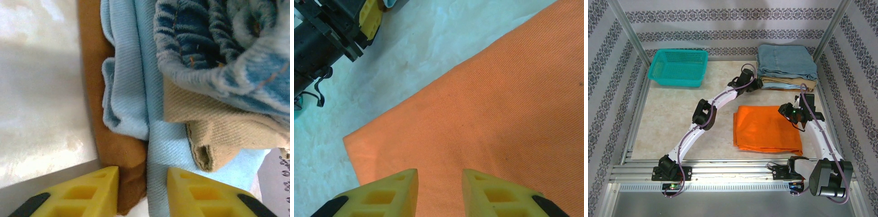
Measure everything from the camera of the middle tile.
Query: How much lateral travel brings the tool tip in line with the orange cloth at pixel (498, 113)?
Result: Right 0.051 meters
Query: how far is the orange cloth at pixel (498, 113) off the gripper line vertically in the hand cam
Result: Up 0.002 meters
